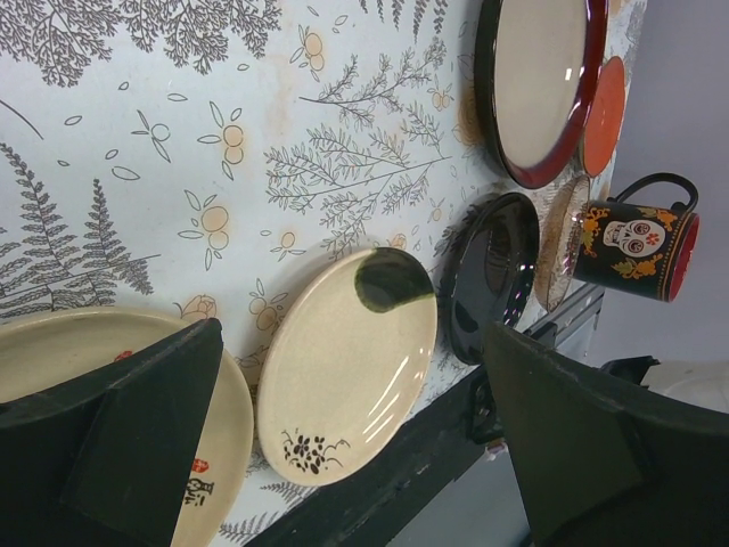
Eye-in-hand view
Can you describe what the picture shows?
Several plates and dishes sit on a white surface printed with leaves and fruit, with a skull-decorated mug at the right and dark gripper fingers at the bottom corners.
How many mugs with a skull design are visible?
Just one
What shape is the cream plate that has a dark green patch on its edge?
It looks like an oval.
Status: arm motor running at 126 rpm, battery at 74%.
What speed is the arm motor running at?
126 rpm
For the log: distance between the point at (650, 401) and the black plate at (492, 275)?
Approx. 13 inches
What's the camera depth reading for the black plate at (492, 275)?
Approx. 15 inches
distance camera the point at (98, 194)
Approx. 6 inches
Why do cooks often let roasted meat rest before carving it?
Resting helps the meat hold on to its juices when it is cut.
